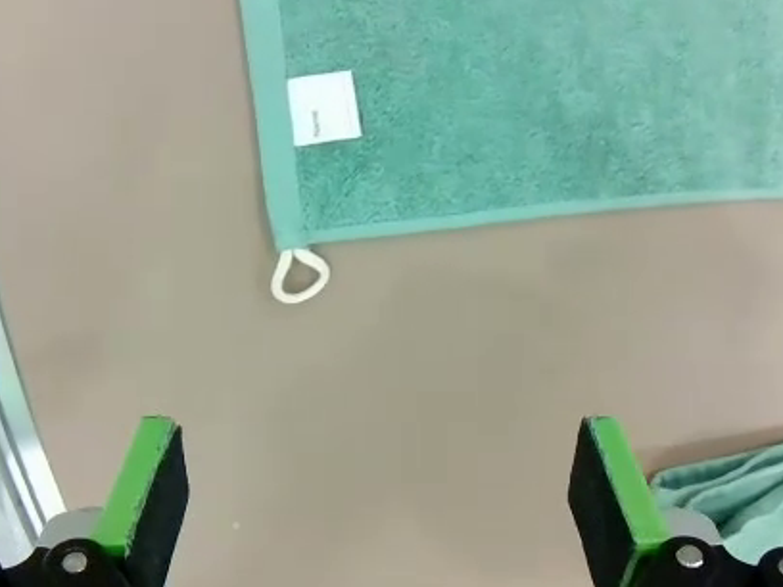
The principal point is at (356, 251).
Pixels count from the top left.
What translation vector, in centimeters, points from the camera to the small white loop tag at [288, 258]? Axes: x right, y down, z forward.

(-3.4, 0.3, 34.2)

